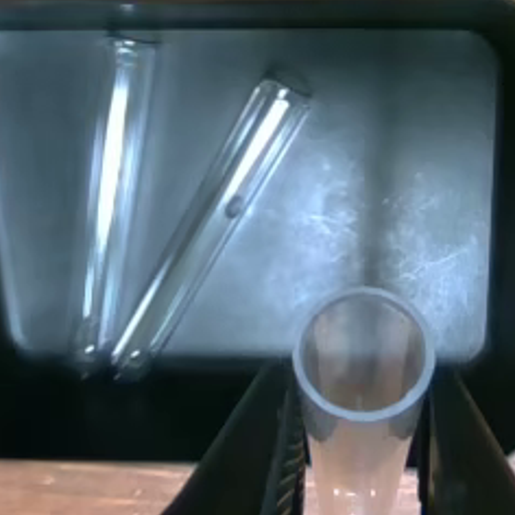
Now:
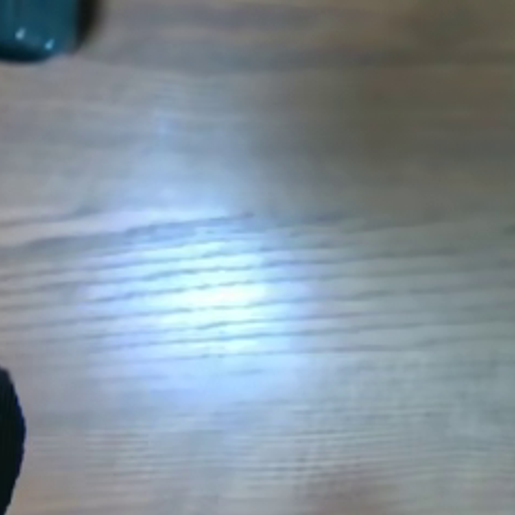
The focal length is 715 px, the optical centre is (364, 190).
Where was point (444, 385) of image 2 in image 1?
out of view
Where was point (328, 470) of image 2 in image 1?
out of view
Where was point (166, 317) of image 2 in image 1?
out of view
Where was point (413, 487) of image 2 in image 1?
out of view
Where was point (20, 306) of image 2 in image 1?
out of view
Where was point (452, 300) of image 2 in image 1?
out of view
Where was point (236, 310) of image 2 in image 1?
out of view
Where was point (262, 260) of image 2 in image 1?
out of view
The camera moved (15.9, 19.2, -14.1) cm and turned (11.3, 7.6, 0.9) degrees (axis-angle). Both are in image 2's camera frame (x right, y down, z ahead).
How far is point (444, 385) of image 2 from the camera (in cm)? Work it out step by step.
Same point in image 1: out of view, so can't triangulate
Depth by eye ≈ 39.9 cm
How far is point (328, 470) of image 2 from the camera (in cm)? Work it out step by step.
Same point in image 1: out of view, so can't triangulate
Depth by eye ≈ 39.5 cm
